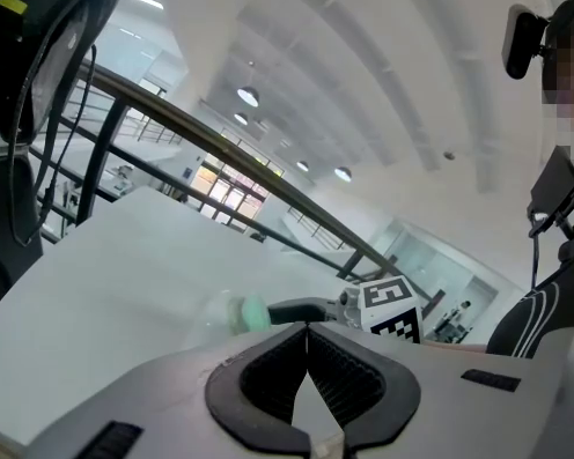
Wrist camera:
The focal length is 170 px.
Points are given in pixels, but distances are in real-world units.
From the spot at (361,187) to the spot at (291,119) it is 365 centimetres.
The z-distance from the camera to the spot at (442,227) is 333 centimetres.
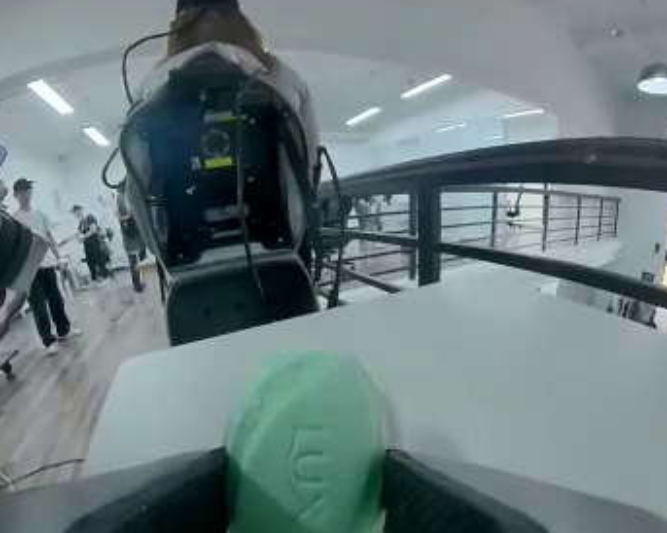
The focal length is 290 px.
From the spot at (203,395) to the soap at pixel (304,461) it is 22 centimetres.
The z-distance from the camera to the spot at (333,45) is 228 centimetres.
